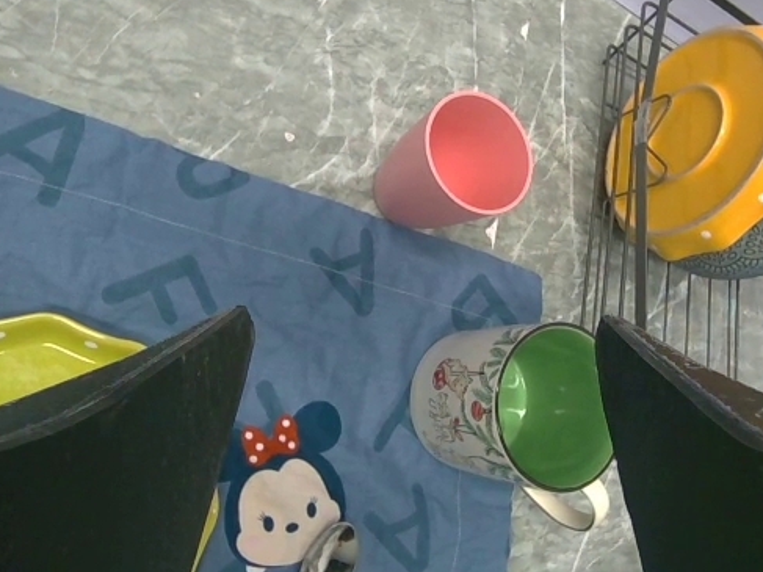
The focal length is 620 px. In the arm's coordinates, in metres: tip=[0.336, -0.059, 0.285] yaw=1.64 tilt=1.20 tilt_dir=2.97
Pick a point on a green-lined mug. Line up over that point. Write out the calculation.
Green-lined mug: pixel (488, 390)
Where the gripper would land: (205, 371)
Gap right in the image ≈ 0.138 m
Gap up in the image ≈ -0.009 m
Image right, in the arm's axes = (cos(yaw), sin(yaw)) = (cos(1.64), sin(1.64)) = (-0.069, 0.998)
Image up, in the arm's axes = (-sin(yaw), cos(yaw)) = (-0.998, -0.069)
Move = gap right · image right + gap up · image up = 0.138 · (-0.069, 0.998) + (-0.009) · (-0.998, -0.069) = (-0.001, 0.138) m
Target = tip + move = (0.336, -0.059) + (-0.001, 0.138) = (0.335, 0.079) m
Distance to move = √((-0.001)² + 0.138²) = 0.138 m
Lined up already (within 0.02 m)? 0.138 ≥ 0.02, so no
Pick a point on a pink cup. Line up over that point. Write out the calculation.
Pink cup: pixel (459, 166)
Where the gripper would land: (205, 371)
Gap right in the image ≈ 0.148 m
Gap up in the image ≈ 0.148 m
Image right, in the arm's axes = (cos(yaw), sin(yaw)) = (cos(1.64), sin(1.64)) = (-0.069, 0.998)
Image up, in the arm's axes = (-sin(yaw), cos(yaw)) = (-0.998, -0.069)
Move = gap right · image right + gap up · image up = 0.148 · (-0.069, 0.998) + 0.148 · (-0.998, -0.069) = (-0.158, 0.137) m
Target = tip + move = (0.336, -0.059) + (-0.158, 0.137) = (0.178, 0.078) m
Distance to move = √((-0.158)² + 0.137²) = 0.209 m
Lined up already (within 0.02 m)? 0.209 ≥ 0.02, so no
